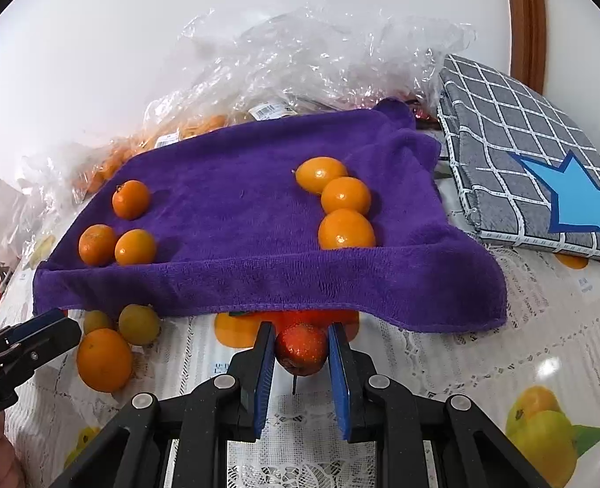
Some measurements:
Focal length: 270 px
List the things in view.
A purple towel, orange fruits, greenish-brown fruits, a reddish fruit, clear plastic bags, a grey cloth with white lines, a blue star, a patterned table covering and black gripper parts are in view.
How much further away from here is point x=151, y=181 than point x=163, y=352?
roughly 15.3 cm
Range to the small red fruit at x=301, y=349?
roughly 10.4 cm
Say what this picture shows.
A black gripper with blue-lined fingers is at a small reddish fruit in front of a purple towel with orange fruits on it.
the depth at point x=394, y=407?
roughly 6.2 cm
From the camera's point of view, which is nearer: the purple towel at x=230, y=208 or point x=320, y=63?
the purple towel at x=230, y=208
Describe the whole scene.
A purple towel lies on a table with a patterned white covering, with two groups of orange fruits resting on it. In front of it are a reddish fruit between the gripper's fingers and a few other fruits to the left. Clear plastic bags and a folded grey cloth with white lines sit around the towel.
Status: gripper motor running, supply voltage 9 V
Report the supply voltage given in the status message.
9 V
